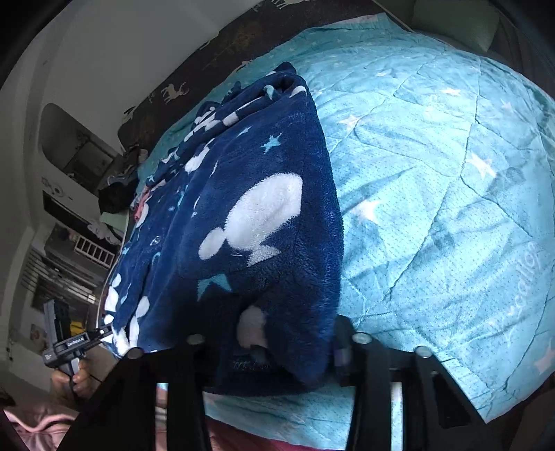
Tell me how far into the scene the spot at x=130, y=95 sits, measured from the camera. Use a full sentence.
The distance from the camera to the spot at x=130, y=95 is 1075 mm.

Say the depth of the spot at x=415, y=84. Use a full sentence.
The distance from the camera to the spot at x=415, y=84 is 172 mm.

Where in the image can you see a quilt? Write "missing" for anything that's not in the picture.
x=451, y=173

